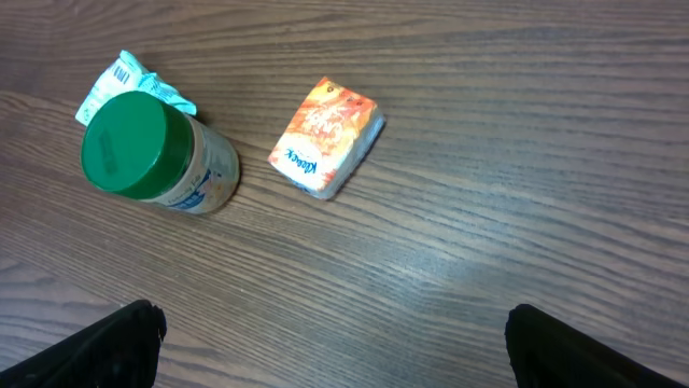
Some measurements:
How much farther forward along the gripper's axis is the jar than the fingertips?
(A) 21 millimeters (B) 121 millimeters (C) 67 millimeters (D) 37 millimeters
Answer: (B) 121 millimeters
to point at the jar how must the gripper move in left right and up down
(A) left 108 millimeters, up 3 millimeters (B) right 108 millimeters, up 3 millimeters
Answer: (A) left 108 millimeters, up 3 millimeters
